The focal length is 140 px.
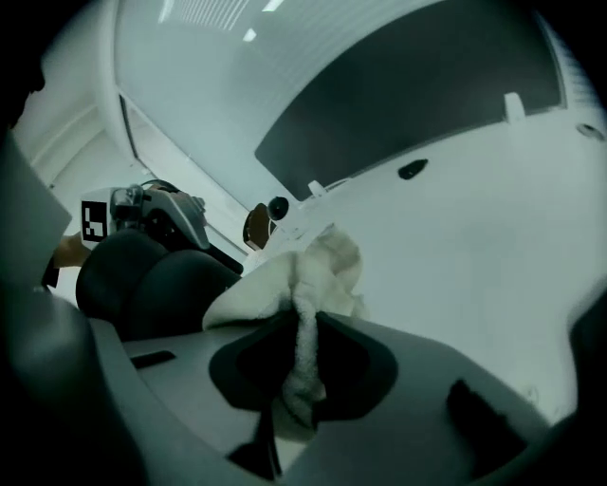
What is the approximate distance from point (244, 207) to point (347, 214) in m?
0.696

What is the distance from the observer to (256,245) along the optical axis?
53.6 centimetres

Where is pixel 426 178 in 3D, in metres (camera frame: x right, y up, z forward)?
(0.195, 0.101, 0.178)

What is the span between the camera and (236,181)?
0.629 metres

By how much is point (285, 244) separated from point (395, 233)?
30.1 cm

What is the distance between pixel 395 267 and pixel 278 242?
1.216ft

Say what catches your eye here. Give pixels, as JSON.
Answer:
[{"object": "cream cloth", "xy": [304, 276]}]

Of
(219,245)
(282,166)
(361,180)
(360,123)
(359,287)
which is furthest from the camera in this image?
(219,245)

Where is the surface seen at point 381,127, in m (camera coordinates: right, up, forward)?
(0.164, 0.245, 0.238)

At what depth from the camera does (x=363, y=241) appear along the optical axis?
203 millimetres

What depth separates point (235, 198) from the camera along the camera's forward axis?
0.753 m

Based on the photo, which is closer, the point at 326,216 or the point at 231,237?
the point at 326,216

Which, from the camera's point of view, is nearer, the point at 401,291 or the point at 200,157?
the point at 401,291

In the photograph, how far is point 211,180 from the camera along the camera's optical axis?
672 millimetres

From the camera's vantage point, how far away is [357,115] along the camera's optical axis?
0.236 meters

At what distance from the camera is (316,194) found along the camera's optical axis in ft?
1.459

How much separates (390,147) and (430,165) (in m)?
0.115

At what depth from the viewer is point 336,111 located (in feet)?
0.804
